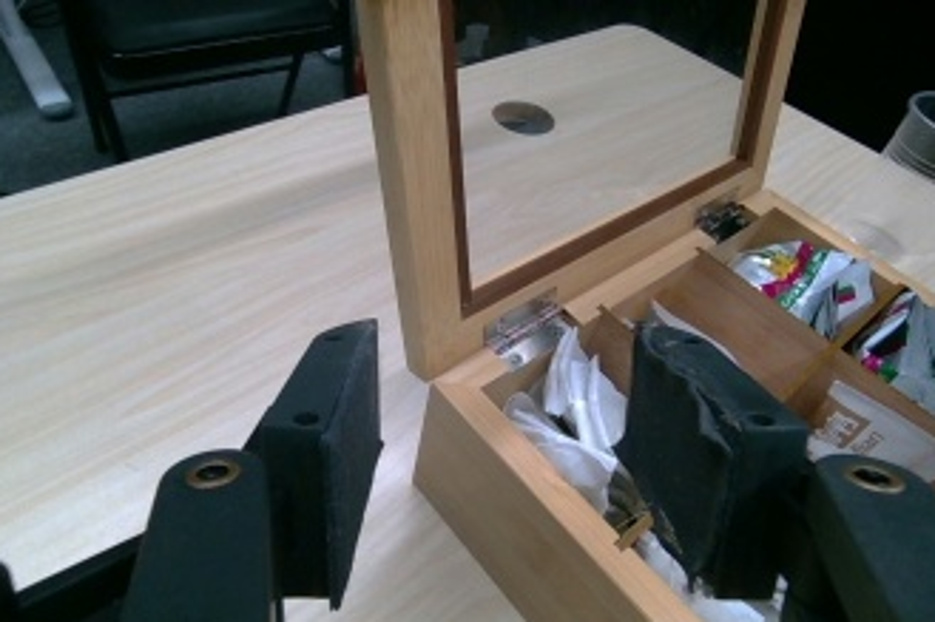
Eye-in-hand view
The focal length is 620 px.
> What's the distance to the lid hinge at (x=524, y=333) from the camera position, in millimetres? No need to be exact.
235 mm
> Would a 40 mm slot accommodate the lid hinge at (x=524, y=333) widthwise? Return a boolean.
true
